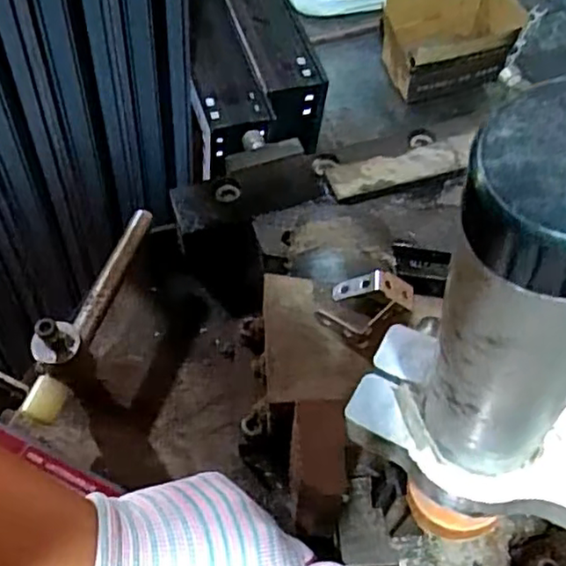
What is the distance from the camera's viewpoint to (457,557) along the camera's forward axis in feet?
1.302

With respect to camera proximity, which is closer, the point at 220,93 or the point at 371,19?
the point at 220,93

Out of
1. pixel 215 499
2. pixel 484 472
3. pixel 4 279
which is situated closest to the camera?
pixel 484 472

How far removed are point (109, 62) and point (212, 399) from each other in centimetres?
35.1

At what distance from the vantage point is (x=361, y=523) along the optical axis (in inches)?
13.41

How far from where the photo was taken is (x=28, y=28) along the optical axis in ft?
1.950

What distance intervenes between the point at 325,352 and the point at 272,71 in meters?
0.413

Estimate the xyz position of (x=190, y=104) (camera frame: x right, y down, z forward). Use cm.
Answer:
(-9.6, -18.3, 69.1)

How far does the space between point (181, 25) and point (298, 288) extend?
1.252ft

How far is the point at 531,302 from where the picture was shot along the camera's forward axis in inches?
4.54

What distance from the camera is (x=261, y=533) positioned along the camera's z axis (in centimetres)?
29.7

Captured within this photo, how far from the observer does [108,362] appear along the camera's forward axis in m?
0.467

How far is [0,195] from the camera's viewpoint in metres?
0.697

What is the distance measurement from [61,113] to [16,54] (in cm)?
8.1

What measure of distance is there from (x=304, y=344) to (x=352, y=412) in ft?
0.502

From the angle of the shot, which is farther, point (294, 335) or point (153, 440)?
point (153, 440)

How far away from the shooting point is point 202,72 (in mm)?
684

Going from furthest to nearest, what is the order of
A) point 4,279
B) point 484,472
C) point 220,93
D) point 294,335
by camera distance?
point 4,279 → point 220,93 → point 294,335 → point 484,472

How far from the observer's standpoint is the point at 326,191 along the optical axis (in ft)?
1.581

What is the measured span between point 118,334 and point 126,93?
0.931 feet

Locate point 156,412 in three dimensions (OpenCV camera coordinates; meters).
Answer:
(-0.087, 0.090, 0.445)

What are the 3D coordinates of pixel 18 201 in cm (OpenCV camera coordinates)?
(-28.5, -8.6, 71.0)
